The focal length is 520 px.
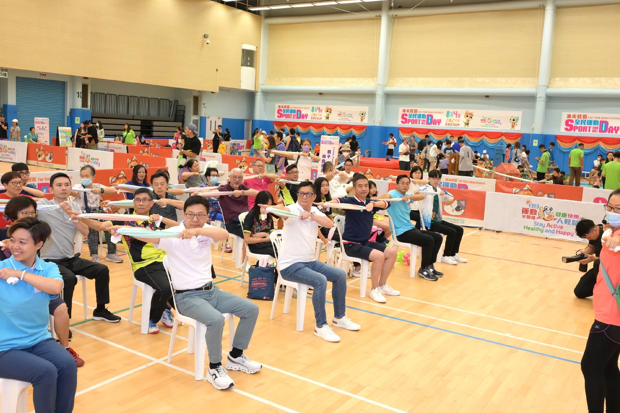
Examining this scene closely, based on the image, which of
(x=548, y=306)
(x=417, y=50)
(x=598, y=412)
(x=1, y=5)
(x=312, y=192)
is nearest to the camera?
(x=598, y=412)

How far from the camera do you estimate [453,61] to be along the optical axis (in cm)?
2654

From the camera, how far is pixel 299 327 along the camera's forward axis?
6.48 m

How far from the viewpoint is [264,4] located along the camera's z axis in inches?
1279

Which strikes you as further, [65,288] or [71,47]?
[71,47]

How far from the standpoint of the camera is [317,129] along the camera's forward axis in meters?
31.6

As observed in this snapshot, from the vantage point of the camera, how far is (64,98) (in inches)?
1025

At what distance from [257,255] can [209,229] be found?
269 centimetres

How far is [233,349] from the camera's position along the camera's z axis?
5.22m

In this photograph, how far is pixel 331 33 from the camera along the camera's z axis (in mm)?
30163

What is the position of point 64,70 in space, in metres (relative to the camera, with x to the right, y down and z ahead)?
(-11.57, -6.42, 24.01)

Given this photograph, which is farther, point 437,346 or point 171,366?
point 437,346

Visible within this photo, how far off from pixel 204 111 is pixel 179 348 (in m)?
27.5

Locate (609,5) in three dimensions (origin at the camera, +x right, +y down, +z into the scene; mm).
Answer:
(13029, -8751, 22639)

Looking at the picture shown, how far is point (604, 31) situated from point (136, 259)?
23946 millimetres

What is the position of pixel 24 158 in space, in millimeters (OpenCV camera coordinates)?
(-11505, -1957, 20647)

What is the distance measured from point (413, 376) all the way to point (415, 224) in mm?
4577

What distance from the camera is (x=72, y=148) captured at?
1864 centimetres

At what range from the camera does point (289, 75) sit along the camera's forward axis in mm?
32249

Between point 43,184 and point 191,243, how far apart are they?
25.0 ft

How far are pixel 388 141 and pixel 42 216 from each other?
24250mm

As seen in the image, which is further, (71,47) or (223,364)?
(71,47)

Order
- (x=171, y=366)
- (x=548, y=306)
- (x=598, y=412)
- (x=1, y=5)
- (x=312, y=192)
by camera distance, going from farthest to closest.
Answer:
(x=1, y=5)
(x=548, y=306)
(x=312, y=192)
(x=171, y=366)
(x=598, y=412)
